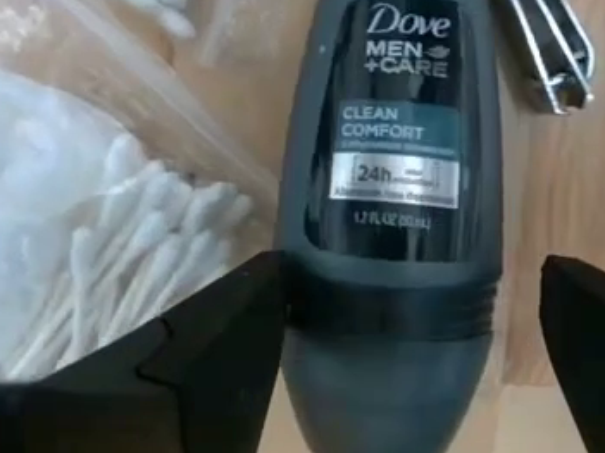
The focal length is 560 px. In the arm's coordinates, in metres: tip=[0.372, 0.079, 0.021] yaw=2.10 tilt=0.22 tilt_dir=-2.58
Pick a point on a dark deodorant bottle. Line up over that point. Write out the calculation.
Dark deodorant bottle: at (395, 159)
Spot straight below the gripper: (417, 270)
Offset right in the picture ≈ -0.004 m
Offset up in the picture ≈ 0.022 m
Picture right, in the arm's axes = (cos(yaw), sin(yaw)) = (cos(2.10), sin(2.10)) = (-0.505, 0.863)
Picture up, in the arm's axes = (-sin(yaw), cos(yaw)) = (-0.863, -0.505)
Move = offset right × picture right + offset up × picture up = -0.004 × (-0.505, 0.863) + 0.022 × (-0.863, -0.505) = (-0.017, -0.015) m
Goal = tip + move = (0.372, 0.079) + (-0.017, -0.015) = (0.355, 0.064) m
Distance to move = √((-0.017)² + (-0.015)²) = 0.023 m
Lined up to begin with (within 0.02 m)? 0.023 ≥ 0.02, so no
